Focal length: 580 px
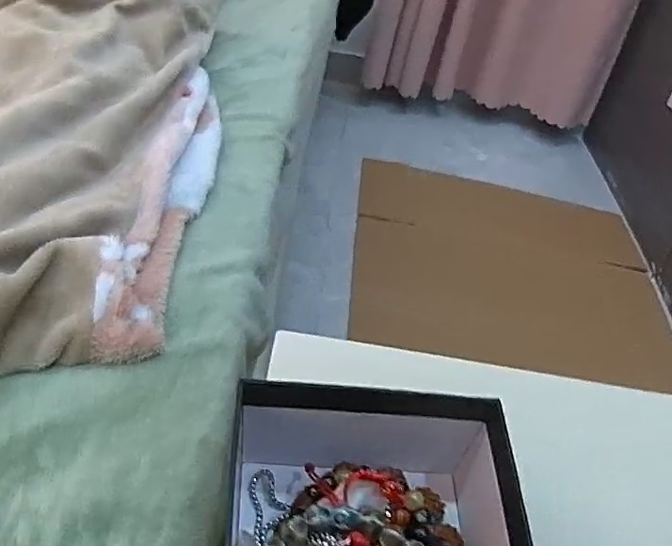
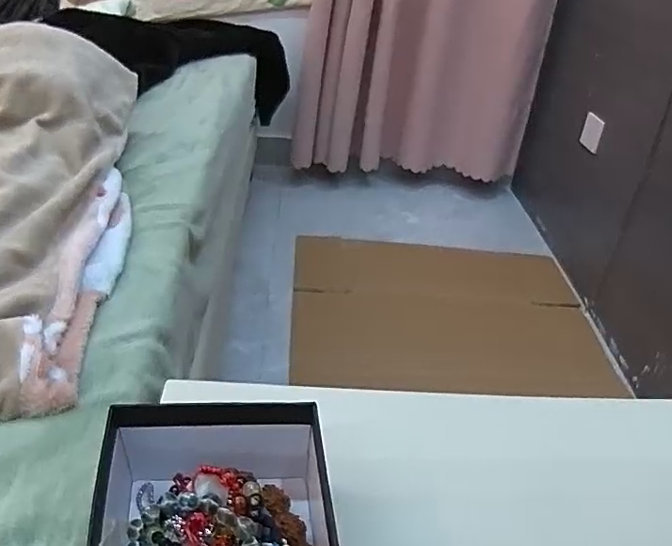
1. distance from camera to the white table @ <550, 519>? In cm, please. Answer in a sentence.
It's about 29.2 centimeters away.
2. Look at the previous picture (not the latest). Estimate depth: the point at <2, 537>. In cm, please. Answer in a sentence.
The camera is 20.4 centimeters from the point at <2, 537>.
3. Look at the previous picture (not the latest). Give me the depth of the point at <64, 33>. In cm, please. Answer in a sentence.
It's 42.5 centimeters away.
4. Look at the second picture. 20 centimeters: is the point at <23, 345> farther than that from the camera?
Yes.
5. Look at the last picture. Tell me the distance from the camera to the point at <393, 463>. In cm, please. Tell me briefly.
About 32.2 centimeters from the camera.
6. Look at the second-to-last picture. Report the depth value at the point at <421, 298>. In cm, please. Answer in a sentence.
The point at <421, 298> sits about 102.1 centimeters away.
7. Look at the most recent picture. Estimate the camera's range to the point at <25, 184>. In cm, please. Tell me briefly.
About 48.1 centimeters.
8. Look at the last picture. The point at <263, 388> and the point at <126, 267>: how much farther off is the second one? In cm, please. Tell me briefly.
About 12.5 centimeters.
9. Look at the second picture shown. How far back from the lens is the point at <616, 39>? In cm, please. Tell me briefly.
Somewhere near 122.4 centimeters.
